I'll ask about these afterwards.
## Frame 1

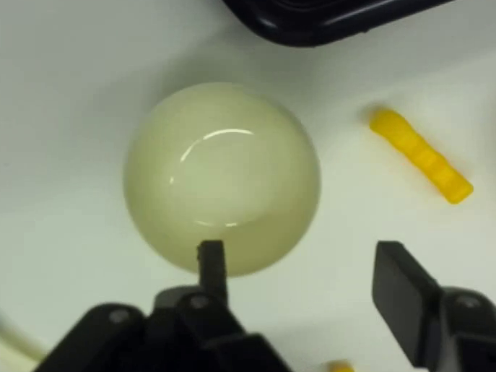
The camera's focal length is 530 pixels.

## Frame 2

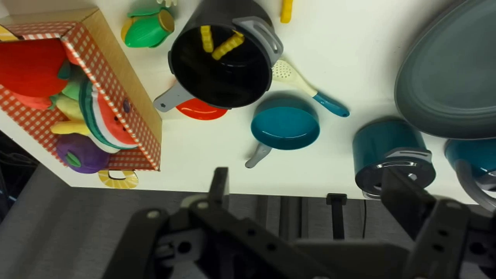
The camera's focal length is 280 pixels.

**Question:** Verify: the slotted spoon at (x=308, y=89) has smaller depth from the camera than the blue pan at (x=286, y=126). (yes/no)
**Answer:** yes

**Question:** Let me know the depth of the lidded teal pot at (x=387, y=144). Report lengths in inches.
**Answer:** 17.4 inches

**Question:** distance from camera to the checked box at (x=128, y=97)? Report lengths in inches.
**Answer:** 16.7 inches

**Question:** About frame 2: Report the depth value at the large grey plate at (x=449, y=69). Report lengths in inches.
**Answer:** 15.0 inches

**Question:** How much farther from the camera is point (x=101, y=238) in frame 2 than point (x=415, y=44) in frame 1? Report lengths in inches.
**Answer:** 45.7 inches

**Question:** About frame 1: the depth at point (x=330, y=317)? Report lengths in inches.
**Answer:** 10.8 inches

